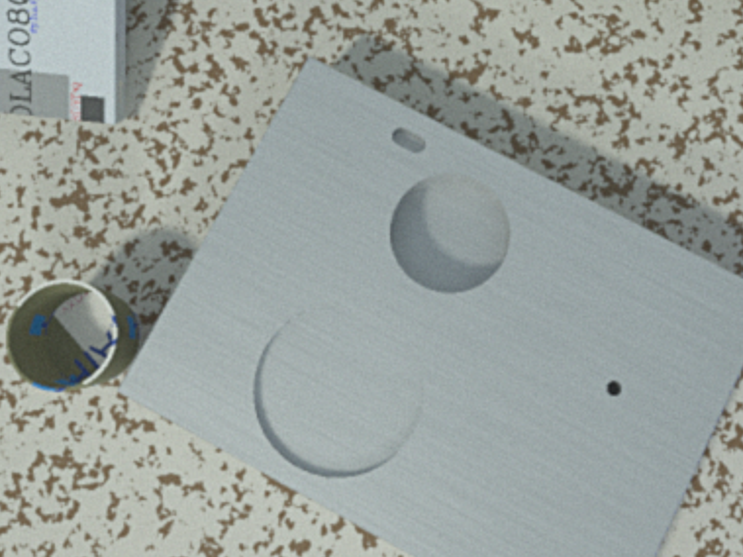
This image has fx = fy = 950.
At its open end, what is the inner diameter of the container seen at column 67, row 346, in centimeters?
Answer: 3.3
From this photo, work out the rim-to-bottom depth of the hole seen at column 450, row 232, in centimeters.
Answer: 1.7
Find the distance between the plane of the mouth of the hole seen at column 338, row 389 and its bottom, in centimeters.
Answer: 0.3
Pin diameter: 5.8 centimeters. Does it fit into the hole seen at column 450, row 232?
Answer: nope
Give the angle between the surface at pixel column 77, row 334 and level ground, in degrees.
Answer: 0
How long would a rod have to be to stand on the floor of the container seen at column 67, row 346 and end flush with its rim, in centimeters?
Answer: 2.6
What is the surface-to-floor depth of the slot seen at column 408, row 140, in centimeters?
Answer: 0.6
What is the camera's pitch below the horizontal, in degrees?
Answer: 84
